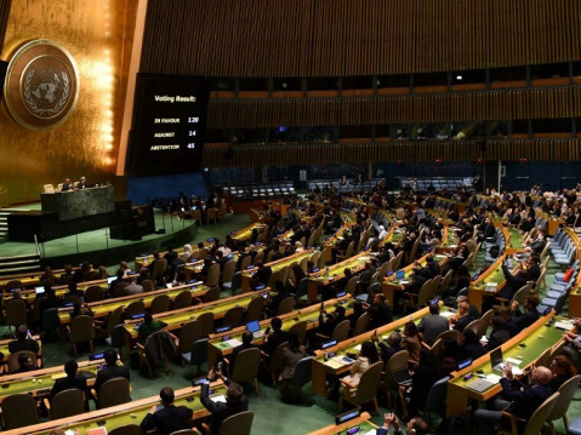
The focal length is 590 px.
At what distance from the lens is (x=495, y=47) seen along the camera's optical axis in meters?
28.6

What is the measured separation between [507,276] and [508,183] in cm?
2132

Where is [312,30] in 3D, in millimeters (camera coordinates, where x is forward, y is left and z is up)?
(30238, -1108, 9609)

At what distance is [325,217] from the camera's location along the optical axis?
71.1 feet

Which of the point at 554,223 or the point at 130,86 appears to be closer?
the point at 554,223

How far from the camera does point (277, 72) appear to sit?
99.1 feet

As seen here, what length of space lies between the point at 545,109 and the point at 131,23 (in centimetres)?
1948

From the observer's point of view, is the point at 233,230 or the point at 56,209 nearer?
the point at 56,209

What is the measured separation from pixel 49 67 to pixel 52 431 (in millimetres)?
18909

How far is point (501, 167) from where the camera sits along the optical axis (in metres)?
31.2

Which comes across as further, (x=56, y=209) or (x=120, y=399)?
(x=56, y=209)

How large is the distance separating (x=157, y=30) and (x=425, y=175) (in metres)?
17.1

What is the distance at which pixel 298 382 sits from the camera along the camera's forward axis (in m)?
8.22

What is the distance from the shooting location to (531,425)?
20.8 feet

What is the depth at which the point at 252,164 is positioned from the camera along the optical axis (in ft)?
103

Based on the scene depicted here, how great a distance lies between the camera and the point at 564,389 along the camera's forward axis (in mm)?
6605

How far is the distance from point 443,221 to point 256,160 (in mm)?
13406

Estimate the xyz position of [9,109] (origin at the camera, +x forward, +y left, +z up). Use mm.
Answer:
(20227, 9972, 3828)

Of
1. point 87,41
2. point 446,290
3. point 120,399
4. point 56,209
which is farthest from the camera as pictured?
point 87,41

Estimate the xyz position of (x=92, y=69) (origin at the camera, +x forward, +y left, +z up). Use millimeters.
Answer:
(23421, 8048, 6025)

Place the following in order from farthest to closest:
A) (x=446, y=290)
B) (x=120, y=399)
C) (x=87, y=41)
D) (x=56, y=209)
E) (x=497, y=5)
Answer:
(x=497, y=5) → (x=87, y=41) → (x=56, y=209) → (x=446, y=290) → (x=120, y=399)

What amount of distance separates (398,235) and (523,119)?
15184 mm

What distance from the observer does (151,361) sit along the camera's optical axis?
30.8 feet
